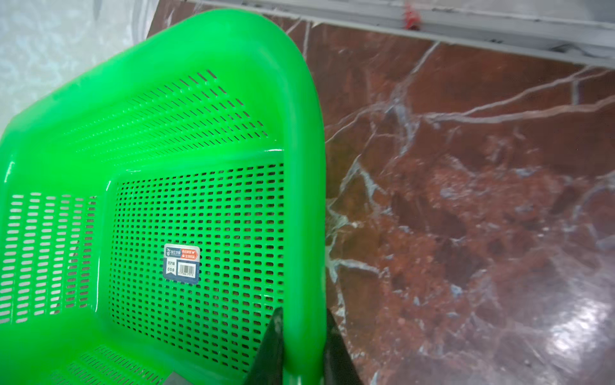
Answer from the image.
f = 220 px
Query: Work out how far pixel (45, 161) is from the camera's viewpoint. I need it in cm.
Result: 19.3 centimeters
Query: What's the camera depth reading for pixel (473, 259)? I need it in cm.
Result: 13.1 centimeters
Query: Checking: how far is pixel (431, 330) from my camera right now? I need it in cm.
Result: 13.7 centimeters
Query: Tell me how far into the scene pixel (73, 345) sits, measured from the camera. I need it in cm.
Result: 20.7 centimeters
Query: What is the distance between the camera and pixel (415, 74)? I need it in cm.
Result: 15.5 centimeters
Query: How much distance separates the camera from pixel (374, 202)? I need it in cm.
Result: 15.9 centimeters
